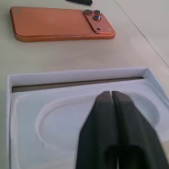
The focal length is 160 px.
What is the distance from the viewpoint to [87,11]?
299 mm

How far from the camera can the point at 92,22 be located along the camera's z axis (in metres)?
0.29

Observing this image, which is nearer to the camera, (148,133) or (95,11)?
(148,133)

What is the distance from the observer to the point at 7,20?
0.883ft

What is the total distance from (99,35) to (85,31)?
25mm

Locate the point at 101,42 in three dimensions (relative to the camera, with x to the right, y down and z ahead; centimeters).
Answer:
(3.1, -7.5, 28.6)

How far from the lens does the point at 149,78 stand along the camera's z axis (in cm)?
22.9

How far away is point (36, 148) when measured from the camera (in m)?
0.14

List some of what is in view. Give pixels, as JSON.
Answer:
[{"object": "white insert", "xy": [66, 120]}]

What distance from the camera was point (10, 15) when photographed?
0.26 meters

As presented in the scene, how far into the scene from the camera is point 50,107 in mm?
170

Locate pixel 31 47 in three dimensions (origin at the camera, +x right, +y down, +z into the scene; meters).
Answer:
(-0.077, -0.053, 0.239)

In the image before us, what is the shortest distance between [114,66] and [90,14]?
0.384ft

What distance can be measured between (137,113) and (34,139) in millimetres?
111

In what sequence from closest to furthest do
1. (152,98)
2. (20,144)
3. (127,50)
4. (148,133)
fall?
(148,133) → (20,144) → (152,98) → (127,50)

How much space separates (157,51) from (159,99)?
14.2cm

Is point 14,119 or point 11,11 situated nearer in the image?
point 14,119

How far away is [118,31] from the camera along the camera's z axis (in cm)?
32.6
